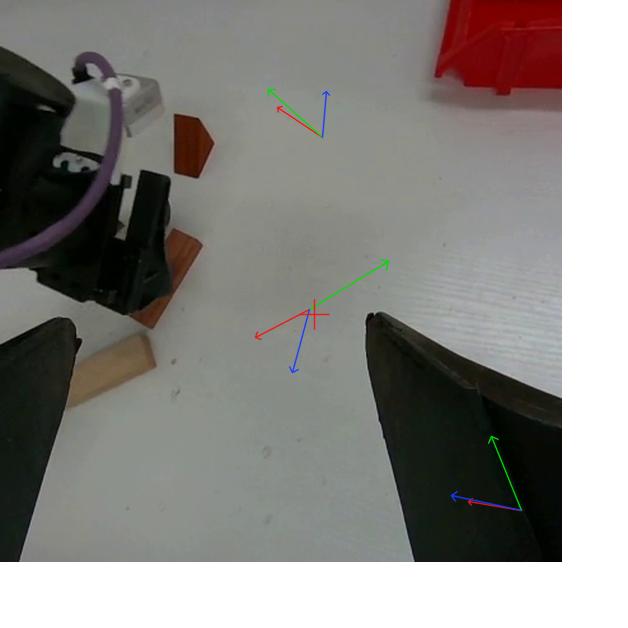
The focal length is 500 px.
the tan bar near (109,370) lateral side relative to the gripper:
left
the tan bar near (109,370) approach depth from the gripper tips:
12.4 centimetres
